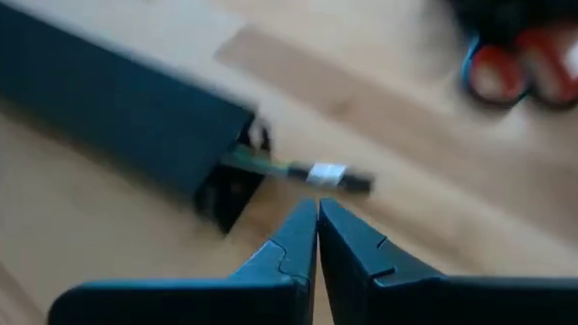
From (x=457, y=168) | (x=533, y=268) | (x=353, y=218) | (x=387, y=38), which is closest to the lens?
(x=353, y=218)

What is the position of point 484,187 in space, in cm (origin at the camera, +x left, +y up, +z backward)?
(-11.5, -1.5, -18.6)

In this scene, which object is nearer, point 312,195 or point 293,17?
point 312,195

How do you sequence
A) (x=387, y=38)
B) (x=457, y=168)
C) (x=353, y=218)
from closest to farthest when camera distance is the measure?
(x=353, y=218) → (x=457, y=168) → (x=387, y=38)

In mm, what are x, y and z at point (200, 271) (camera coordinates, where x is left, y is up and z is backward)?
(46, -57, -167)

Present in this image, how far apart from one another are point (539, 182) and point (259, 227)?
16.7cm

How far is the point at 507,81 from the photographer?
207 mm

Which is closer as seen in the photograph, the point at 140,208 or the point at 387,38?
the point at 140,208

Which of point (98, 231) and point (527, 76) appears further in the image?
point (527, 76)

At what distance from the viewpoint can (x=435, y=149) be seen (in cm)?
20.0

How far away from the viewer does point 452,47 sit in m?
0.243

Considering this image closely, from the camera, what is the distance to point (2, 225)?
0.591ft

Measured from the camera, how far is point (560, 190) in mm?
185

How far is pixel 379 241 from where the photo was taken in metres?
0.072

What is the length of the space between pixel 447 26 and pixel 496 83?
7.4 cm

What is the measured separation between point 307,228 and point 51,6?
12.59 inches

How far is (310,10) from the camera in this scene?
26.6 centimetres

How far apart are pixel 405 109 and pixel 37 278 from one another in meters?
0.236

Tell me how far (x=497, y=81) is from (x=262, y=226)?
0.180 m

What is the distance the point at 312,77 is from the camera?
0.230 metres

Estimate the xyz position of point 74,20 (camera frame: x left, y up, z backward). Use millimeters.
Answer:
(178, 118, -262)

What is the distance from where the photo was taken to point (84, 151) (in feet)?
0.665

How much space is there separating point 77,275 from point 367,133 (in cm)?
18.3
